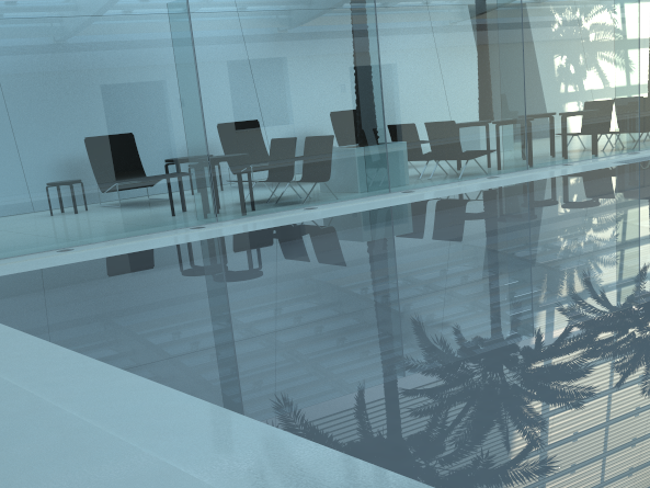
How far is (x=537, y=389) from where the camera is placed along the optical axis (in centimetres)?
429

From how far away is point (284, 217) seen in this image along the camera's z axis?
1241cm

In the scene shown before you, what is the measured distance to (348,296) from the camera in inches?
273

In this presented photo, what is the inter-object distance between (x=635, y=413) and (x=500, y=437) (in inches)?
23.2

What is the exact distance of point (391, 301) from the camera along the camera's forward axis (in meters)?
6.62

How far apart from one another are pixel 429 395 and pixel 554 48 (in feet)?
40.6

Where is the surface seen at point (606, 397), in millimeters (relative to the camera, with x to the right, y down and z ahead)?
(1227, 661, 4085)

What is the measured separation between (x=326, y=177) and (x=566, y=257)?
6070 millimetres

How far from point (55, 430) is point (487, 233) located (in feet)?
19.5

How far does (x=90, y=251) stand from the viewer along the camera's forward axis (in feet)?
35.8

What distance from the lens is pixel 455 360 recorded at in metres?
4.94

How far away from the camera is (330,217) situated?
39.7 ft

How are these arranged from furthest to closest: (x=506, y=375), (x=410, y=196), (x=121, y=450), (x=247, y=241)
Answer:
(x=410, y=196) → (x=247, y=241) → (x=506, y=375) → (x=121, y=450)

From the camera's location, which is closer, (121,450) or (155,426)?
(121,450)

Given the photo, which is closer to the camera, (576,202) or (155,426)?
(155,426)

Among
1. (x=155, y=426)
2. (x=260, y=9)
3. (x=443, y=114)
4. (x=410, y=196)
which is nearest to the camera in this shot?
(x=155, y=426)

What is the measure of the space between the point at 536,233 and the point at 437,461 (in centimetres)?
585

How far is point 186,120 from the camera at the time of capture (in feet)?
39.7

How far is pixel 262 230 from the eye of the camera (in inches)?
451

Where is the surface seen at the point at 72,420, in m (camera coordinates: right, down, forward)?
(-1.17, 0.82, 4.40)

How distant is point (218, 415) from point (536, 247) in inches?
181

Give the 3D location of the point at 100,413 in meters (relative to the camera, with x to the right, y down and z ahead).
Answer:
(-1.08, 0.81, 4.53)

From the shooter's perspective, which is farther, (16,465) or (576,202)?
(576,202)
